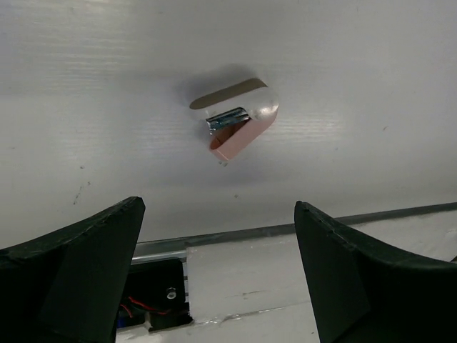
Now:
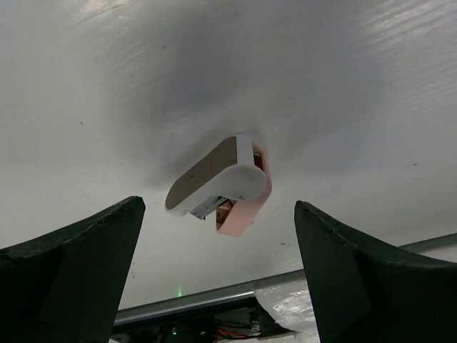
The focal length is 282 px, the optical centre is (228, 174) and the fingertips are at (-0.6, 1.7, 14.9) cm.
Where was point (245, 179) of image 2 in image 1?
[267, 102]
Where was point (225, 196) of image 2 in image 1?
[247, 111]
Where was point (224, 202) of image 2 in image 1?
[242, 116]
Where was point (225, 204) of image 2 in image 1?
[241, 118]
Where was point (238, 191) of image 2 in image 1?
[257, 110]
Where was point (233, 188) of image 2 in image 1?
[256, 106]
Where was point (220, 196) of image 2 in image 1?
[244, 110]
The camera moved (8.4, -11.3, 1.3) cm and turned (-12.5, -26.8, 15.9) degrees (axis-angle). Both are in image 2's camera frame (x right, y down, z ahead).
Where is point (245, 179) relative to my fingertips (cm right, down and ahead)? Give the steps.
In image 1: (267, 102)
Lens distortion: small
Corrected for the turn = (267, 102) rotated by (12.5, 26.8, -15.9) degrees = (393, -23)
Shift in y = -23 − 179 = -202 px
Pixels from centre = -23 − 174 = -197 px
Depth = (focal length × move down − pixels from centre × move ahead) / shift = (282 × (-11.3) − (-197) × 1.3) / (-202) = (-3186.6 − (-256.1)) / (-202) = -2930.5 / (-202) = 14.5 cm
Right of the camera = (x − centre x) × depth / focal length = (245 − 228) × 14.5 / 282 = 0.9 cm
Down from the camera = (y − centre y) × depth / focal length = (179 − 174) × 14.5 / 282 = 0.3 cm
Offset = (right, down, depth) − fingertips = (0.9, 0.3, 14.5) − (-0.6, 1.7, 14.9) = (1.5, -1.4, -0.4) cm
Is that point where the fingertips would close? maybe
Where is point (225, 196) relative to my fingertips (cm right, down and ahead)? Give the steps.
In image 1: (247, 111)
Lens distortion: small
Corrected for the turn = (247, 111) rotated by (12.5, 26.8, -15.9) degrees = (368, 2)
Shift in y = 2 − 196 = -194 px
Pixels from centre = 2 − 174 = -172 px
Depth = (focal length × move down − pixels from centre × move ahead) / shift = (282 × (-11.3) − (-172) × 1.3) / (-194) = (-3186.6 − (-223.6)) / (-194) = -2963 / (-194) = 15.3 cm
Right of the camera = (x − centre x) × depth / focal length = (225 − 228) × 15.3 / 282 = -0.2 cm
Down from the camera = (y − centre y) × depth / focal length = (196 − 174) × 15.3 / 282 = 1.2 cm
Offset = (right, down, depth) − fingertips = (-0.2, 1.2, 15.3) − (-0.6, 1.7, 14.9) = (0.4, -0.5, 0.4) cm
Is that point where the fingertips would close? maybe
